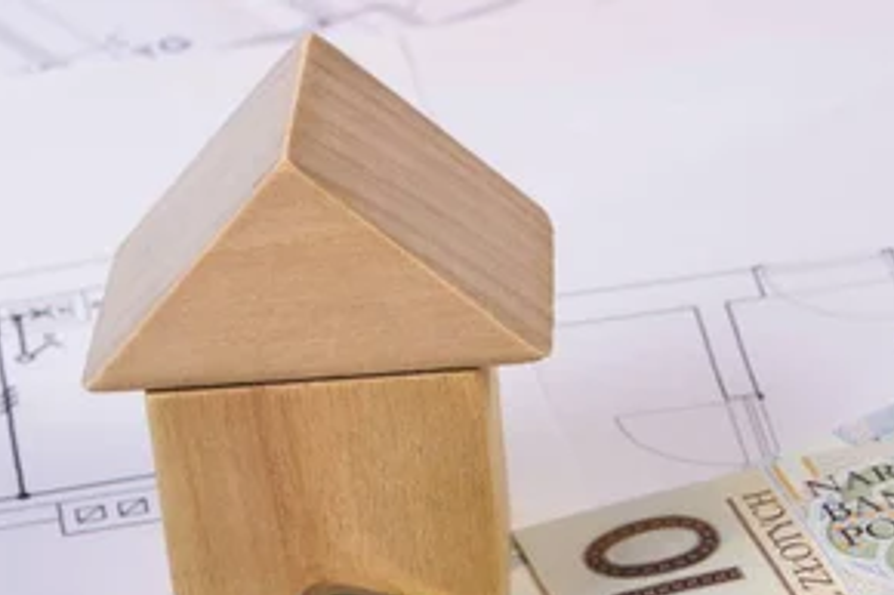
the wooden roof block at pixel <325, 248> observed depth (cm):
44.7
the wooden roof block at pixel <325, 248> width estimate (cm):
4.7
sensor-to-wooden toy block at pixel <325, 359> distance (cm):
45.6
